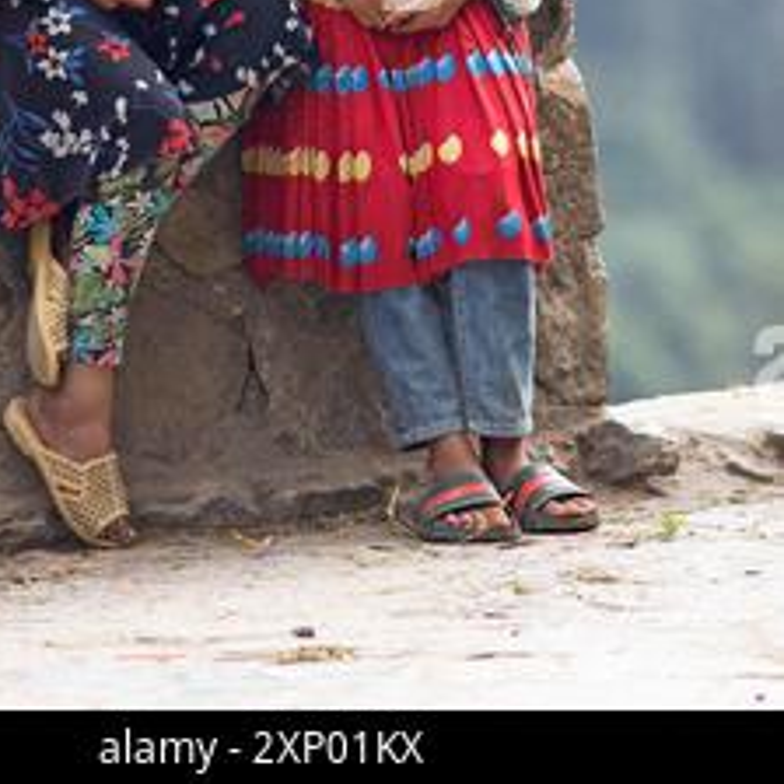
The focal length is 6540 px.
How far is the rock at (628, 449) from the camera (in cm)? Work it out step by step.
Edge pixels: (576, 439), (674, 474)
Real span ≈ 15.6 cm
Apparent span = √((674 - 576)² + (474 - 439)²) = 104 px
Distance = focal length · real span / apparent span = 6540 · 15.6 / 104 = 981.0 cm
